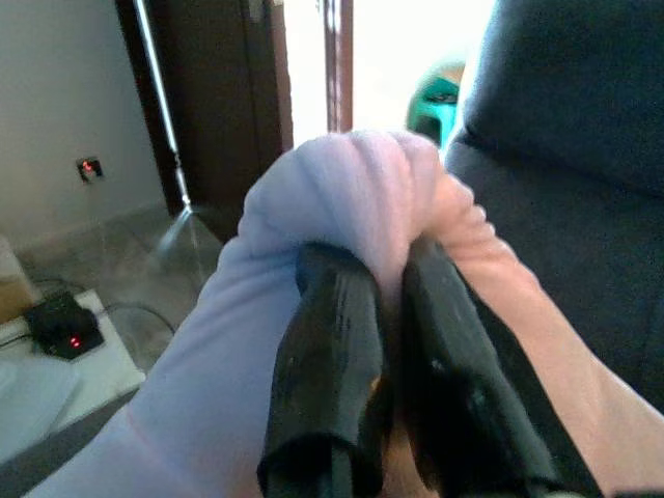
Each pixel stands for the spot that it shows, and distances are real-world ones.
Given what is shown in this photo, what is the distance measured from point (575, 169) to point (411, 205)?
1.330 feet

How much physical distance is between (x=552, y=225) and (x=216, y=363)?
40.6 centimetres

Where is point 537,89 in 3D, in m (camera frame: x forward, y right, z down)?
(0.421, 0.209, -0.156)

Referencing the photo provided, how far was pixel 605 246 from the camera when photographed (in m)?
0.387

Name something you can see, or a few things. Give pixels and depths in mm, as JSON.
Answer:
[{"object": "pillow", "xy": [342, 197], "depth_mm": 82}]

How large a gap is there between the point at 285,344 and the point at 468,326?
2.8 cm

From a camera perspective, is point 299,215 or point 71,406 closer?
point 299,215

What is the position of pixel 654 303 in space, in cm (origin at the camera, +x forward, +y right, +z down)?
(35.8, 27.8, 5.1)

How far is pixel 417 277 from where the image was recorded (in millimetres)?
73

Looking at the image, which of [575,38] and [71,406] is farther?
[71,406]

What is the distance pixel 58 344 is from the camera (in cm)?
77.2

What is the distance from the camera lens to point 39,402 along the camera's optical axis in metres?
0.636

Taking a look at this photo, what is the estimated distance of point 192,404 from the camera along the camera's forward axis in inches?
3.78

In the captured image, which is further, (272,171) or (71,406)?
(71,406)

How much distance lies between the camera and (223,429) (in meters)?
0.092

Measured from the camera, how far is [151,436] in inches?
3.70

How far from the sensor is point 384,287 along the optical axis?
7.6cm

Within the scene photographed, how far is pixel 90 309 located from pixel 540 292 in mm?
901
